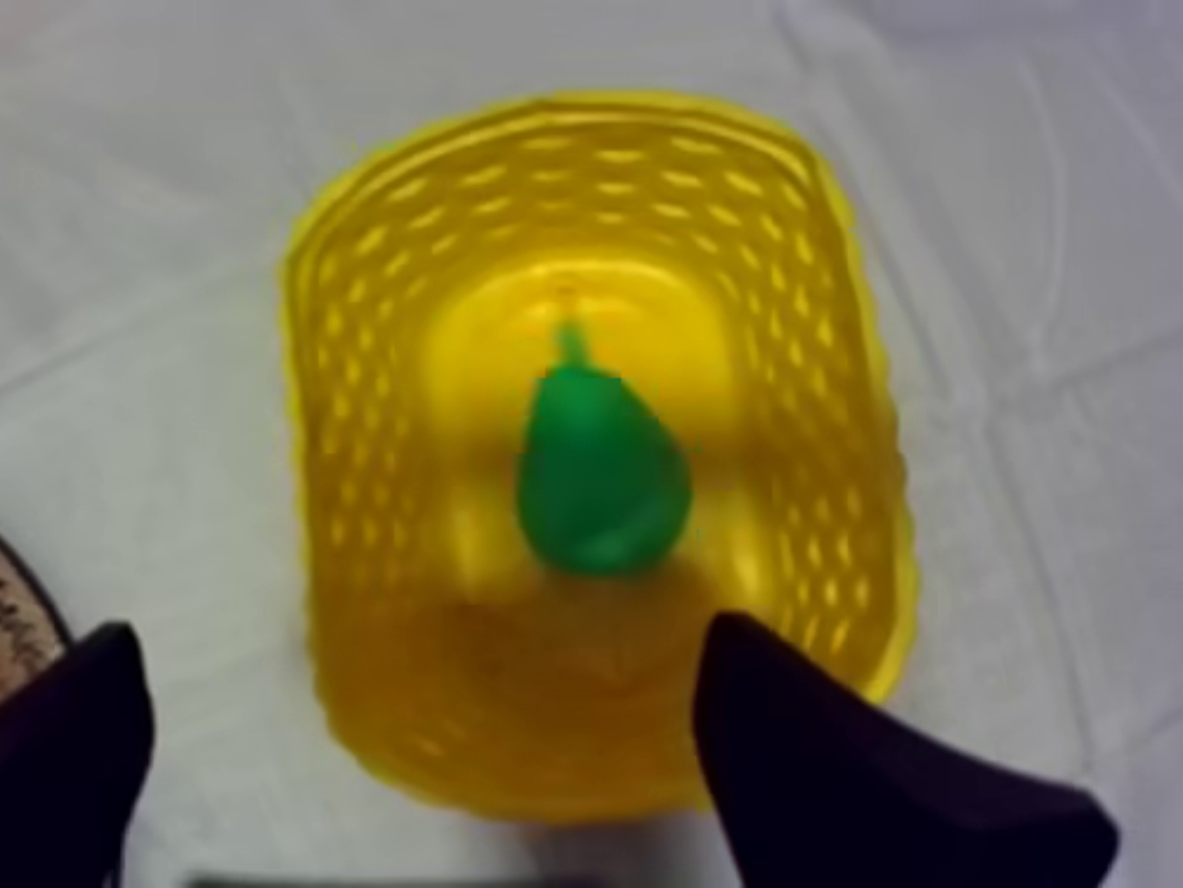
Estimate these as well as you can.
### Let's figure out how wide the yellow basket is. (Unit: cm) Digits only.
17.8

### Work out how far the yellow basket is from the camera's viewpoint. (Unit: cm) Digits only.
34.1

